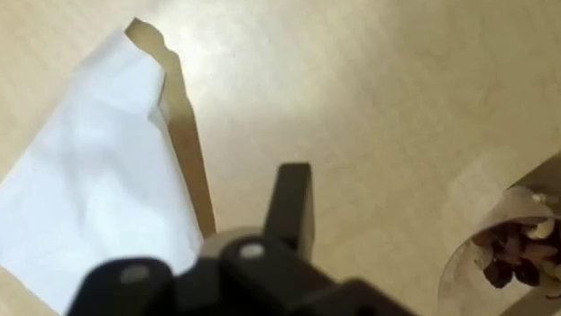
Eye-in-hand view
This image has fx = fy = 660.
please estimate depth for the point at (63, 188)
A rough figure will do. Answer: 41 cm
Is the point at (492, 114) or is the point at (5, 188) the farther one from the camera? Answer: the point at (5, 188)
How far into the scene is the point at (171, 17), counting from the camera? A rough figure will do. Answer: 35 cm
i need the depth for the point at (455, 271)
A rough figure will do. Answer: 36 cm
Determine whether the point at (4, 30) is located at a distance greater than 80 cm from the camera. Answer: no
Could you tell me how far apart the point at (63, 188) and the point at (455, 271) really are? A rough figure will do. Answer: 23 cm
